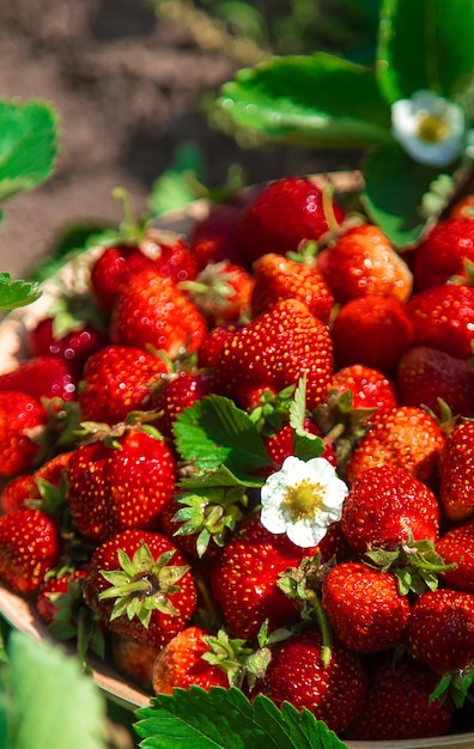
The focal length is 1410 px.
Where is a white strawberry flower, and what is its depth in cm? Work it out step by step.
Pixel: (302, 500)
Opposite edges: (275, 533), (330, 464)
Apparent span = √((330 − 275)² + (533 − 464)²) = 88 px
True span ≈ 2.4 cm
Depth = focal length × true span / apparent span = 1410 × 2.4 / 88 = 38.5 cm
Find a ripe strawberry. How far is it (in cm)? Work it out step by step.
Pixel: (254, 580)
Opposite edges: (248, 639), (259, 518)
Apparent span = √((259 − 248)² + (639 − 518)²) = 121 px
True span ≈ 3.4 cm
Depth = focal length × true span / apparent span = 1410 × 3.4 / 121 = 39.6 cm
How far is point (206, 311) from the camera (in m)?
0.47
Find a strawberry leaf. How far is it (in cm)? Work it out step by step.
Pixel: (228, 723)
Opposite edges: (137, 716), (342, 744)
Apparent span = √((342 − 137)² + (744 − 716)²) = 207 px
True span ≈ 5.2 cm
Depth = focal length × true span / apparent span = 1410 × 5.2 / 207 = 35.4 cm
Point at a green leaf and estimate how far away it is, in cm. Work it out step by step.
Pixel: (309, 102)
Opposite edges: (222, 90), (389, 113)
Apparent span = √((389 − 222)² + (113 − 90)²) = 169 px
True span ≈ 6.2 cm
Depth = focal length × true span / apparent span = 1410 × 6.2 / 169 = 51.7 cm
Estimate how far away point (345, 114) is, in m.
0.51
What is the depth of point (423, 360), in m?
0.43
